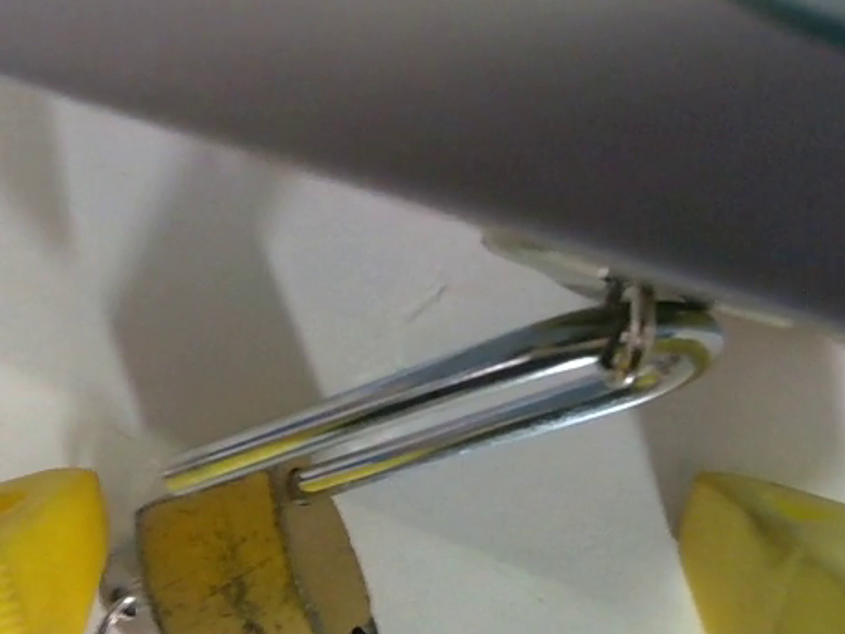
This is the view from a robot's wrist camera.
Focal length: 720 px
How far do I shift left or right to line up with the padlock located at (242, 576)? I need it in cm. Answer: left 1.9 cm
What up/down adjustment of the end effector, in its own frame, centers it on the padlock located at (242, 576)? I need it in cm. Answer: down 0.4 cm
